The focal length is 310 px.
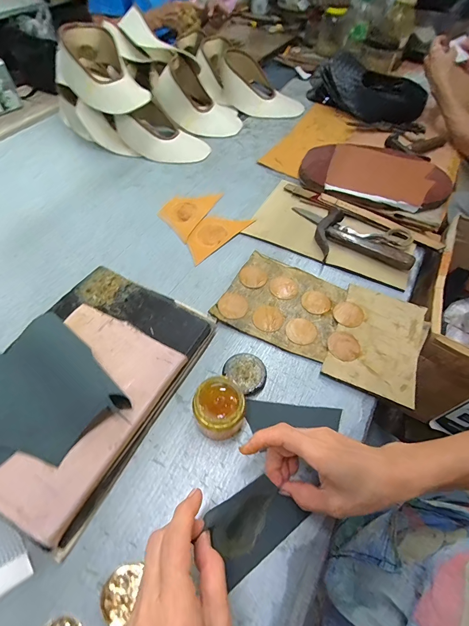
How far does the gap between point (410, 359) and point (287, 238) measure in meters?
0.288

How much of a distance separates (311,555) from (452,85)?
1195mm

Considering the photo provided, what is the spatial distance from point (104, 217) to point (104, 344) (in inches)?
12.61

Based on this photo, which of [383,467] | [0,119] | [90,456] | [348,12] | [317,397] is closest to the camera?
[383,467]

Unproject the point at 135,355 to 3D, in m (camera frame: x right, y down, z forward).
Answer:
(-0.125, 0.053, 0.395)

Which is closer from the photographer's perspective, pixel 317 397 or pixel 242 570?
pixel 242 570

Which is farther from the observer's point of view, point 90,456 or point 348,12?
point 348,12

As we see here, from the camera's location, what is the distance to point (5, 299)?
1.609 feet

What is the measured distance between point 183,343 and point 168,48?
2.771 ft

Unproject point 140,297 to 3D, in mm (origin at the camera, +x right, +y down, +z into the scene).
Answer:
(-134, -22, 446)

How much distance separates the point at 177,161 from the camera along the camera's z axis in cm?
73.1

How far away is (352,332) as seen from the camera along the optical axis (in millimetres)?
460

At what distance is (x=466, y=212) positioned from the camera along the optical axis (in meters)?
0.961

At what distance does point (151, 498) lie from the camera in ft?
1.128

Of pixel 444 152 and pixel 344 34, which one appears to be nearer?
pixel 444 152

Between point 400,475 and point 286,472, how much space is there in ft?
0.366

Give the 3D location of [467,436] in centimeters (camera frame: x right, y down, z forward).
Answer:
(23.6, 12.5, 31.9)

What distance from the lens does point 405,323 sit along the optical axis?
0.470 meters

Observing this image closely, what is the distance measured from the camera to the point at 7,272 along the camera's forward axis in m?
0.521

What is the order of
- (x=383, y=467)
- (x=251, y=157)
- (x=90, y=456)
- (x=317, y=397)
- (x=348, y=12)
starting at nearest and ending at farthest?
(x=383, y=467), (x=90, y=456), (x=317, y=397), (x=251, y=157), (x=348, y=12)

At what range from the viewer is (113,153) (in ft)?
2.366

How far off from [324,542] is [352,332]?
0.261 metres

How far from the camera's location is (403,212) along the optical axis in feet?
1.988
